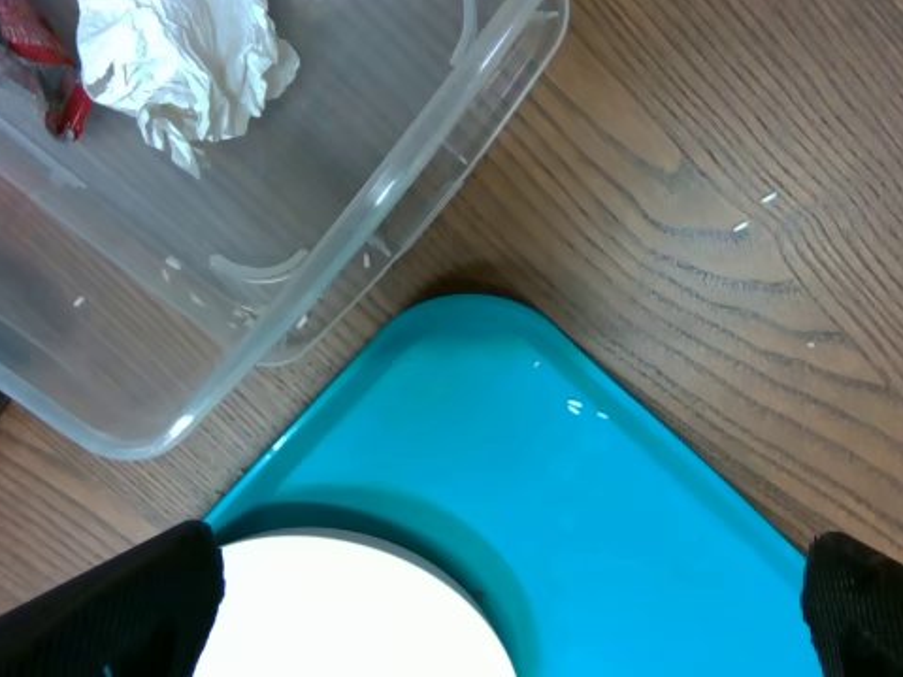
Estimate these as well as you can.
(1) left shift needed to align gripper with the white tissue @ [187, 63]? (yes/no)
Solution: Yes
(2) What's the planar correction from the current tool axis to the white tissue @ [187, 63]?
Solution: 4.0 in to the left, 2.6 in up
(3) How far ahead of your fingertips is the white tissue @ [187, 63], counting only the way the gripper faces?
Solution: 5.3 in
